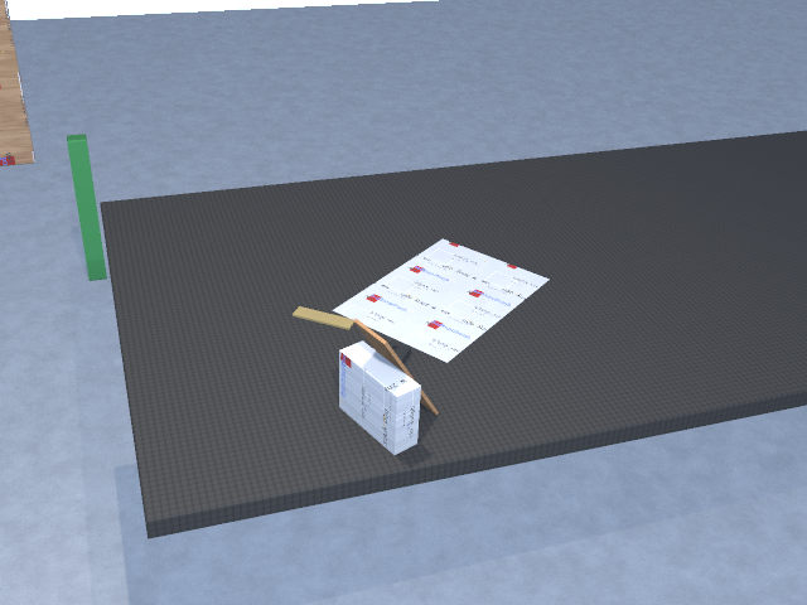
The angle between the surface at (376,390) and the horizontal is 89 deg.
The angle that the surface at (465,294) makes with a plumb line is 90 deg.
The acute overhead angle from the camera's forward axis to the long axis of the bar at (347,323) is 71 deg.
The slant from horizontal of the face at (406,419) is 90 deg.
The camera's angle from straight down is 58 deg.
